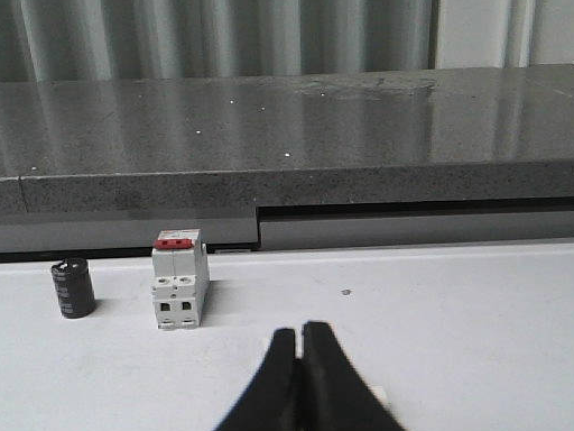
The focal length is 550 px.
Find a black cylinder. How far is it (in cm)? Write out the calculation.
Position in the image: (73, 286)
Opposite edges: (67, 259), (80, 318)
Apparent span = sqrt((80 - 67)^2 + (318 - 259)^2) = 60 px
True span ≈ 5.3 cm
Depth = focal length * true span / apparent span = 550 * 5.3 / 60 = 48.6 cm
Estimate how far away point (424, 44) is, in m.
1.09
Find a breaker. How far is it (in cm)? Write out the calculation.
Position in the image: (179, 284)
Opposite edges: (180, 230), (180, 327)
Apparent span = 327 - 230 = 97 px
True span ≈ 8.2 cm
Depth = focal length * true span / apparent span = 550 * 8.2 / 97 = 46.5 cm
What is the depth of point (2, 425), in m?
0.37
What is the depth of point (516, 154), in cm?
56.8
